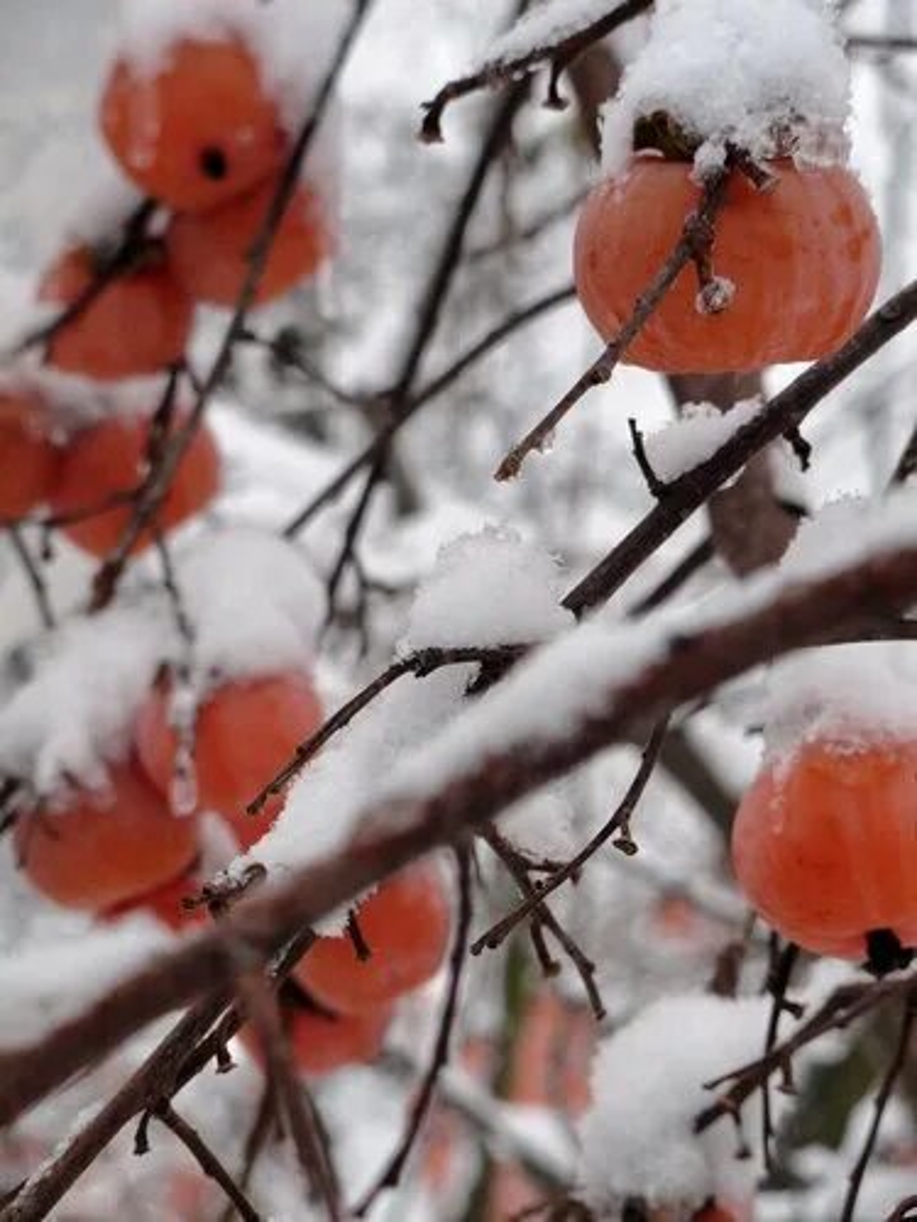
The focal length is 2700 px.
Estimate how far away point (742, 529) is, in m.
0.82
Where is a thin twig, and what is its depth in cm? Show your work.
Pixel: (438, 1037)
Opposite edges: (365, 1213), (468, 851)
Span in the image = sqrt((468 - 365)**2 + (1213 - 851)**2) = 376 px
Real span ~ 10.8 cm
Depth = focal length * real span / span in the image = 2700 * 10.8 / 376 = 77.6 cm
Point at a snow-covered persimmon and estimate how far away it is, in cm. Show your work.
Pixel: (754, 250)
Opposite edges: (575, 265), (879, 267)
Span in the image = sqrt((879 - 575)**2 + (267 - 265)**2) = 304 px
Real span ~ 6.6 cm
Depth = focal length * real span / span in the image = 2700 * 6.6 / 304 = 58.6 cm
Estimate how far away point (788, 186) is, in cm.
58.2
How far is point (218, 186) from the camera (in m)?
0.89
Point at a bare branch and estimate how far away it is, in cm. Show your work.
Pixel: (634, 323)
Opposite edges: (502, 480), (729, 172)
Span in the image = sqrt((729 - 502)**2 + (480 - 172)**2) = 383 px
Real span ~ 7.8 cm
Depth = focal length * real span / span in the image = 2700 * 7.8 / 383 = 55.0 cm
